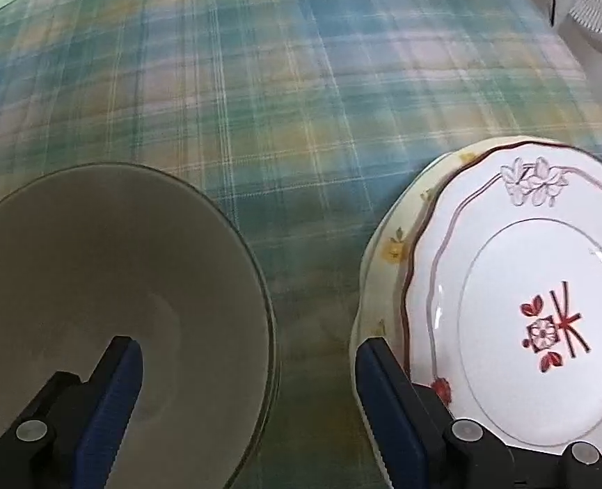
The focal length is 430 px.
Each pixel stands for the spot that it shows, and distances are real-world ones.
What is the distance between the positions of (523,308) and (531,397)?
43mm

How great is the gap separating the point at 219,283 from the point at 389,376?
0.054m

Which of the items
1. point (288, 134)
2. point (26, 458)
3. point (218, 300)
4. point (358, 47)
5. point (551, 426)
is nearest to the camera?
point (26, 458)

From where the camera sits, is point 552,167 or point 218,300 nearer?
point 218,300

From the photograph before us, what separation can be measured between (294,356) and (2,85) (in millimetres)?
322

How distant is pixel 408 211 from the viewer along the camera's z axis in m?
0.190

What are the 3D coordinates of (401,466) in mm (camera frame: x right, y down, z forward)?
(22, 47, 80)

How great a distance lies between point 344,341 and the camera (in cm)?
20.8

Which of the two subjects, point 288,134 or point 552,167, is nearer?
point 552,167

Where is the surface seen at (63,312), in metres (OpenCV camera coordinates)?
(-0.087, 0.026, 0.139)

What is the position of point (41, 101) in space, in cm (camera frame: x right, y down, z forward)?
(-19.6, -11.0, 27.1)

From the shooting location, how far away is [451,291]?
17.8 centimetres

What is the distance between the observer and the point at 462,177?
184 mm

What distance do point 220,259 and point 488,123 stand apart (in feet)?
0.727

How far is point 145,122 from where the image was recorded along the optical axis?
260 mm

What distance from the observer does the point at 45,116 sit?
265 millimetres

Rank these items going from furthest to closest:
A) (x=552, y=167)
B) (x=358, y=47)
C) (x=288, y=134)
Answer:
(x=358, y=47), (x=288, y=134), (x=552, y=167)

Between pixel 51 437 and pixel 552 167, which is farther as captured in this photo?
pixel 552 167

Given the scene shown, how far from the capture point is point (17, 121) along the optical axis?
264 mm

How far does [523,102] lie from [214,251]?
26.0 centimetres

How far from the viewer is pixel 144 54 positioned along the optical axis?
0.935 feet

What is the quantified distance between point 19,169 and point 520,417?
1.102ft

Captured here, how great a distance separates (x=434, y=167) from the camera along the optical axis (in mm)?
200
